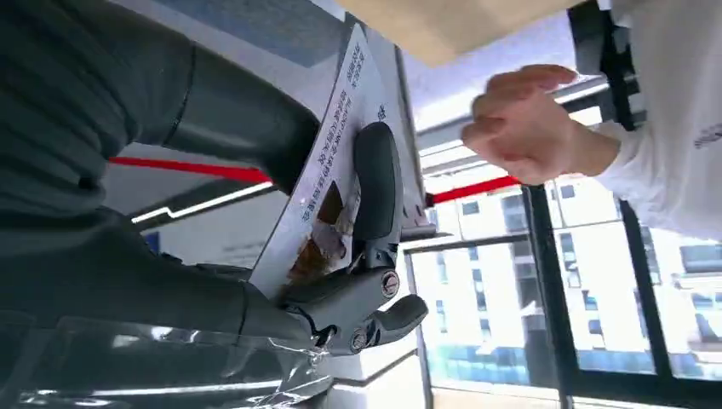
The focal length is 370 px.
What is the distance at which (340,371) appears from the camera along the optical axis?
3.20 m

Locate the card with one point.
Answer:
[329, 183]
